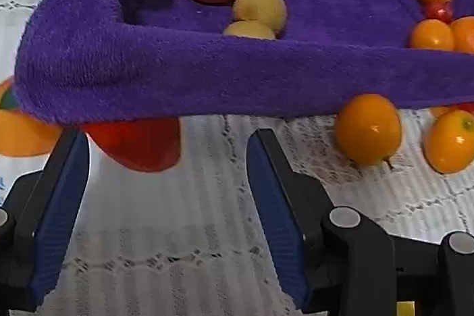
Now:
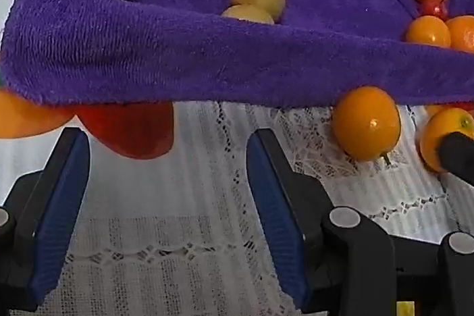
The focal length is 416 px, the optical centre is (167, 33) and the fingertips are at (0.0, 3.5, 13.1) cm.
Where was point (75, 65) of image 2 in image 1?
[84, 86]
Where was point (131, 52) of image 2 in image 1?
[136, 72]
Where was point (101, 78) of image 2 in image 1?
[110, 97]
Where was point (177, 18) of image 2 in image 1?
[178, 39]
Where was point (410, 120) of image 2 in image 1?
[415, 123]
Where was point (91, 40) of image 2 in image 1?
[98, 63]
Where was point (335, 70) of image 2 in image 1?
[336, 80]
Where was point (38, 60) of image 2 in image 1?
[50, 83]
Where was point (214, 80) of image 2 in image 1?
[218, 95]
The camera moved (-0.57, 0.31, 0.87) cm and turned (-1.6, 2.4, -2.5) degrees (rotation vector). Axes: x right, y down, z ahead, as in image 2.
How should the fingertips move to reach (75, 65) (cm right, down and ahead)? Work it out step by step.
Match in image 1: (84, 86)
Lens distortion: small
With the camera's turn undone = (84, 86) rotated by (1.6, -2.4, 2.5) degrees = (64, 71)
Parallax in x = 64 − 75 = -11 px
Pixels from centre = 64 − 167 = -103 px
Depth = (focal length × move right − pixels from centre × move ahead) ÷ parallax = (416 × (-0.57) − (-103) × 0.87) ÷ (-11) = (-237.12 − (-89.61)) ÷ (-11) = -147.51 ÷ (-11) = 13.4 cm
Right of the camera = (x − centre x) × depth ÷ focal length = (75 − 167) × 13.4 ÷ 416 = -3.0 cm
Down from the camera = (y − centre y) × depth ÷ focal length = (65 − 33) × 13.4 ÷ 416 = 1.0 cm
Offset = (right, down, depth) − fingertips = (-3.0, 1.0, 13.4) − (0.0, 3.5, 13.1) = (-3.0, -2.5, 0.3) cm
Between the fingers? no
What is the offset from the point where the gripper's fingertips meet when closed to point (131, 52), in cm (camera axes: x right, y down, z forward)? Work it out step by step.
Match in image 1: (136, 72)
Lens distortion: small
With the camera's turn undone = (136, 72) rotated by (1.6, -2.4, 2.5) degrees = (117, 59)
Parallax in x = 117 − 131 = -14 px
Pixels from centre = 117 − 167 = -50 px
Depth = (focal length × move right − pixels from centre × move ahead) ÷ parallax = (416 × (-0.57) − (-50) × 0.87) ÷ (-14) = (-237.12 − (-43.5)) ÷ (-14) = -193.62 ÷ (-14) = 13.8 cm
Right of the camera = (x − centre x) × depth ÷ focal length = (131 − 167) × 13.8 ÷ 416 = -1.2 cm
Down from the camera = (y − centre y) × depth ÷ focal length = (52 − 33) × 13.8 ÷ 416 = 0.6 cm
Offset = (right, down, depth) − fingertips = (-1.2, 0.6, 13.8) − (0.0, 3.5, 13.1) = (-1.2, -2.9, 0.7) cm
Between the fingers? no
